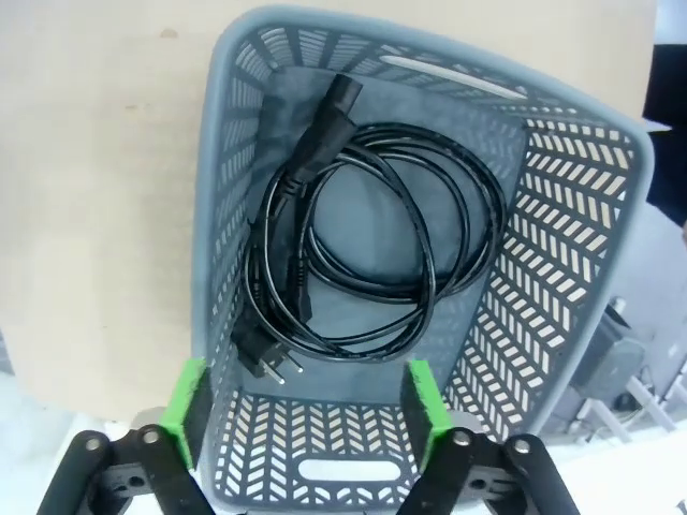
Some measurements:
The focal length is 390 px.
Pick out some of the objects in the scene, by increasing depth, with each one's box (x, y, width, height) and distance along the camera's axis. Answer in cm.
- gray plastic basket: [193, 8, 460, 505]; 22.2 cm
- black power cable: [243, 76, 264, 286]; 25.0 cm

